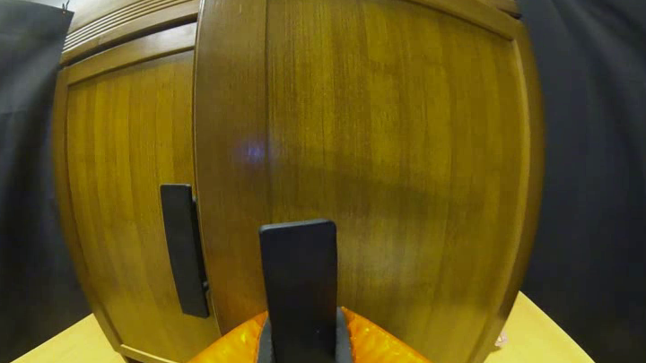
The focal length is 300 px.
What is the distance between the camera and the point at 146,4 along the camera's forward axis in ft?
0.730

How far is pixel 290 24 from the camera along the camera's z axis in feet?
0.460

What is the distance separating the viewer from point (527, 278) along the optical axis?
74.0 cm

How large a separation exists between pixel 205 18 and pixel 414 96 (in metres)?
0.136

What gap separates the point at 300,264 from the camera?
0.107m

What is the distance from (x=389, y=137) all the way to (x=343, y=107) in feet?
0.117

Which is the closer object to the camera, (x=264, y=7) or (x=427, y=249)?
(x=264, y=7)

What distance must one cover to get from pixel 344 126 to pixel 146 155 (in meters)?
0.209

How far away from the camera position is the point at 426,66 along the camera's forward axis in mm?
171

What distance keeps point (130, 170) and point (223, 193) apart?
0.633 feet

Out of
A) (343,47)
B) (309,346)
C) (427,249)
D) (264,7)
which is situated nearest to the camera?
(309,346)

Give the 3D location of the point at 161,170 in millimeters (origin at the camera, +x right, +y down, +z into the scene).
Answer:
(-158, -13, 250)

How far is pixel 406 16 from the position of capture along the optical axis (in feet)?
0.526

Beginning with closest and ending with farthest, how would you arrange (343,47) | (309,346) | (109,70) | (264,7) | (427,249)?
(309,346)
(264,7)
(343,47)
(427,249)
(109,70)

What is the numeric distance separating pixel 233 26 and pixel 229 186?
0.319ft

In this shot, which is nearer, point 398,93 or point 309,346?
point 309,346

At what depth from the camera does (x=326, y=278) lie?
4.34 inches

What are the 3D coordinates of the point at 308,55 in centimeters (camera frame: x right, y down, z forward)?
(-0.7, -8.1, 14.7)

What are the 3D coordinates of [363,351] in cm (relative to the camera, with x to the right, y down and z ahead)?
(1.7, 7.4, 9.1)

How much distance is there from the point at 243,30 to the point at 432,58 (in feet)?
0.411

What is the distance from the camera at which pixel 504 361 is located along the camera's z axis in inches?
14.75

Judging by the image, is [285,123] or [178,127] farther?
[178,127]

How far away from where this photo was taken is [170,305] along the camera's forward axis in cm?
27.8
